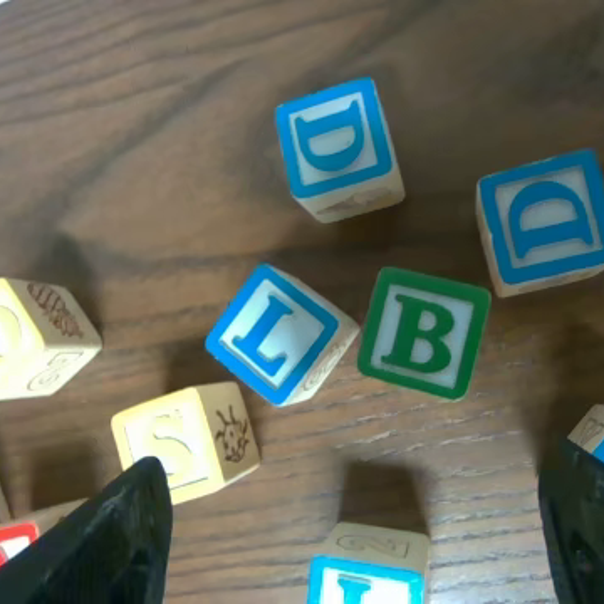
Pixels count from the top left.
Q: Asked which side of the green block seen at (428, 312) the pale yellow-faced cube seen at (185, 428) is on, which answer would be the truth, right or left?
A: left
Q: Moving sideways at a steady speed, the green block seen at (428, 312) would exit the picture quickest by heading which way, right or left?
A: right
